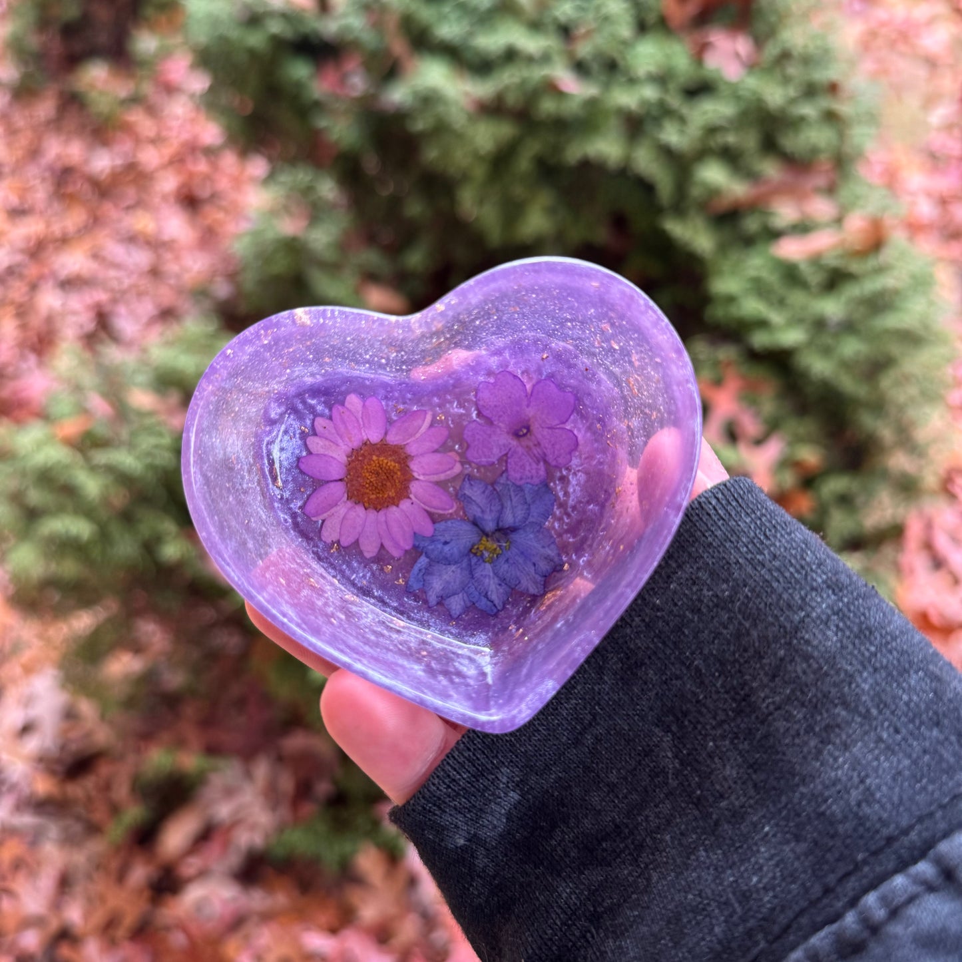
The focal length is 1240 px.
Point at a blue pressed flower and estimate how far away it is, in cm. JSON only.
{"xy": [488, 547], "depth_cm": 24.4}
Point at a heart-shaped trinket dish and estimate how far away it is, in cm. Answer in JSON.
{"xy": [449, 480], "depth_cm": 24.6}
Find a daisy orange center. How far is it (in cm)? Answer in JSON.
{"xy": [378, 475], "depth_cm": 24.4}
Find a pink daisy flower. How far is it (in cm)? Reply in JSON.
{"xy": [377, 475], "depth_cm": 24.3}
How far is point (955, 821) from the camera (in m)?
0.199
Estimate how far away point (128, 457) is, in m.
0.257
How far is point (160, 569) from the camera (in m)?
0.274
